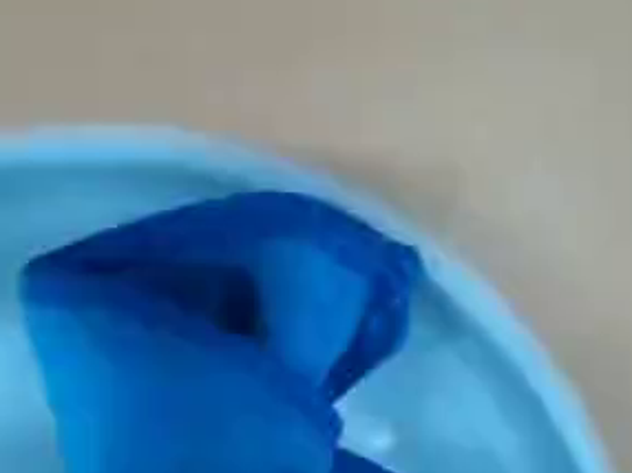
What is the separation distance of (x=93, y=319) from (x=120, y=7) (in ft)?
0.24

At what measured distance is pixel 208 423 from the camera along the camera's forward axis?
4.83 inches

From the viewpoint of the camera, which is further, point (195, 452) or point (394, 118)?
point (394, 118)

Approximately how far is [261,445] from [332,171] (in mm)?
66

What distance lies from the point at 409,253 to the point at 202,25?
0.06 meters

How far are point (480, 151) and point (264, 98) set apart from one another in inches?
1.76

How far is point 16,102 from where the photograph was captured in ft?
0.55

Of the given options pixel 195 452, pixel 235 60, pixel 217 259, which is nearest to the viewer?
pixel 195 452

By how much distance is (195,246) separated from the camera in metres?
0.14

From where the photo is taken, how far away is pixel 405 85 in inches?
6.85

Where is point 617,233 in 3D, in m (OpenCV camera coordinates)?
(0.061, 0.000, 0.177)

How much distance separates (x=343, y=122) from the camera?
173 millimetres

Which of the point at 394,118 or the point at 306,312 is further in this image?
the point at 394,118

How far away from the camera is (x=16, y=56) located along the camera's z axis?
0.554ft

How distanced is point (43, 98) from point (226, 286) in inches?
2.34

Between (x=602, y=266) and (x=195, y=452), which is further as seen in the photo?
(x=602, y=266)

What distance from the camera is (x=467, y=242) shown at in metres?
0.17

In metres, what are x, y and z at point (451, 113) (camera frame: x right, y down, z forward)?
(0.027, -0.024, 0.175)

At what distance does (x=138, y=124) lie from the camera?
17.0 centimetres

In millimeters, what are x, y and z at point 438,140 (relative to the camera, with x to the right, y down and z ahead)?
(24, -19, 174)

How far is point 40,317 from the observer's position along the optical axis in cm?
12.8

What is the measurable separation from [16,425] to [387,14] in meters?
0.11

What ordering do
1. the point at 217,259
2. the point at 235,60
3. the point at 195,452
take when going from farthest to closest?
the point at 235,60 > the point at 217,259 > the point at 195,452
